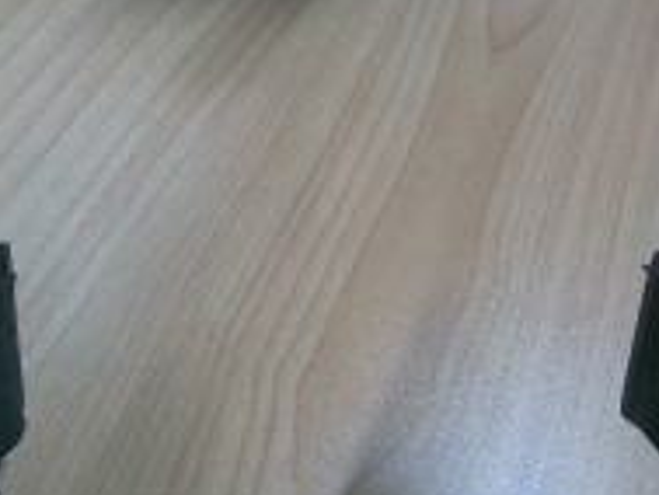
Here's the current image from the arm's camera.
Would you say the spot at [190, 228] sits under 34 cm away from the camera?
Yes

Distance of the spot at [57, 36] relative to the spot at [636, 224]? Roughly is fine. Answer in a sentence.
As the crow flies, the spot at [636, 224] to the spot at [57, 36] is 13 cm.

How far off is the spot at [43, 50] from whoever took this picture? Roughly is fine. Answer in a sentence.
From the viewpoint of this photo, the spot at [43, 50] is 16 cm away.

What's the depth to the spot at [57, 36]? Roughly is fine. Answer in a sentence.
The estimated depth of the spot at [57, 36] from the camera is 17 cm.

